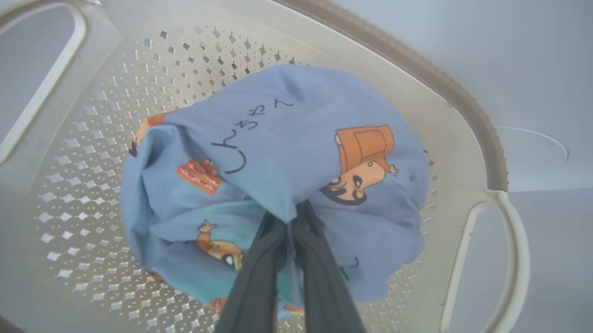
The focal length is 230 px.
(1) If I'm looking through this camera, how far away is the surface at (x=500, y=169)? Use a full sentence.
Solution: The surface at (x=500, y=169) is at a depth of 150 millimeters.
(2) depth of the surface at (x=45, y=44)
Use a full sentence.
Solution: Along the camera's viewing axis, the surface at (x=45, y=44) is 110 millimeters out.
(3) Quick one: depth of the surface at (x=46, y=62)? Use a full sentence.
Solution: Looking through the camera, the surface at (x=46, y=62) is about 113 millimeters away.
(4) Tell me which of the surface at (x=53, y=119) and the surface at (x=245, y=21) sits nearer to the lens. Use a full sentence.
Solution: Between the surface at (x=53, y=119) and the surface at (x=245, y=21), the one more in the foreground is the surface at (x=53, y=119).
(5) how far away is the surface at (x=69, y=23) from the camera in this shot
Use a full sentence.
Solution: The surface at (x=69, y=23) has a depth from the camera of 117 millimeters.
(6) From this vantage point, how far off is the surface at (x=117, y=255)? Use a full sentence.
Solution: The camera sees the surface at (x=117, y=255) at a depth of 153 millimeters.
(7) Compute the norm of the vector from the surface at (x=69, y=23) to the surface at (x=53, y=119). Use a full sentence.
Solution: Between the surface at (x=69, y=23) and the surface at (x=53, y=119), the distance is 54 millimeters.
